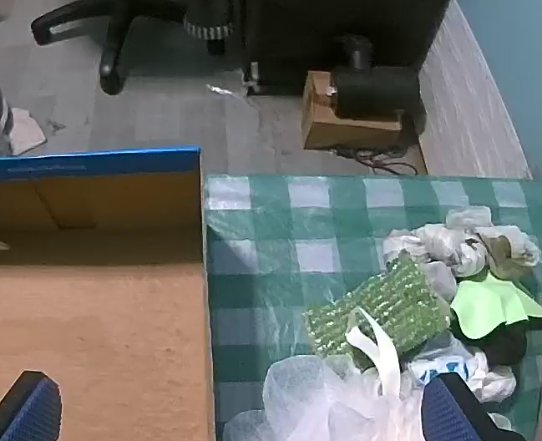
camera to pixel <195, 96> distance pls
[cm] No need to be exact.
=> Approx. 139cm.
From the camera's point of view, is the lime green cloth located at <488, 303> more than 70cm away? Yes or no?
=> No.
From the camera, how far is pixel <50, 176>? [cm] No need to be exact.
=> Approx. 34cm.
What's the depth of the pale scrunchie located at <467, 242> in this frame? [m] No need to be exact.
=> Approx. 0.39m.
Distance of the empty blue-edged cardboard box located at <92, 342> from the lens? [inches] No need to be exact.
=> Approx. 15in.
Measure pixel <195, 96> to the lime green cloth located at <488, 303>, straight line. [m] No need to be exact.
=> Approx. 1.17m.
